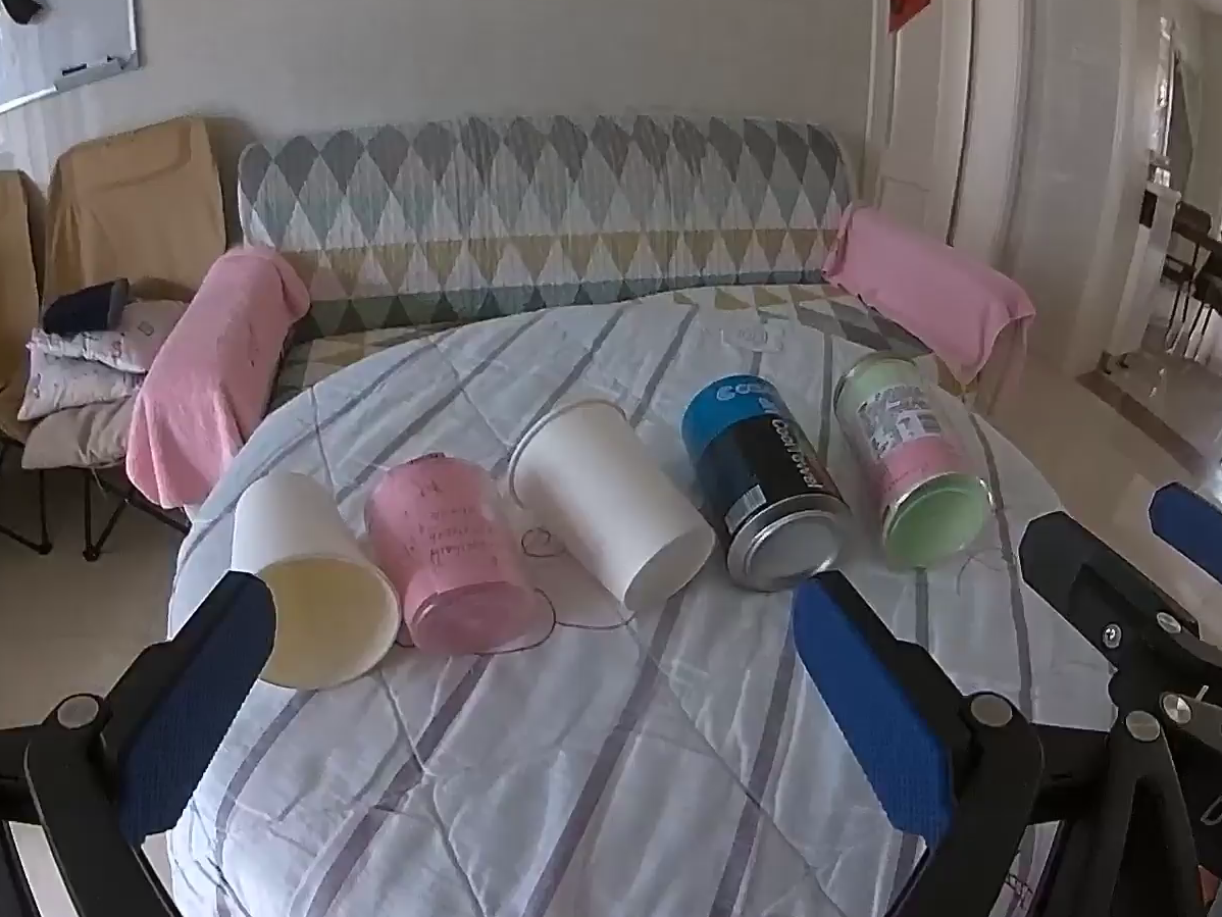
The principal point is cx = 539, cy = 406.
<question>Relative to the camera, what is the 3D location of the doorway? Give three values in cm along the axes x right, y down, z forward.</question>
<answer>171.9, -152.8, 186.7</answer>
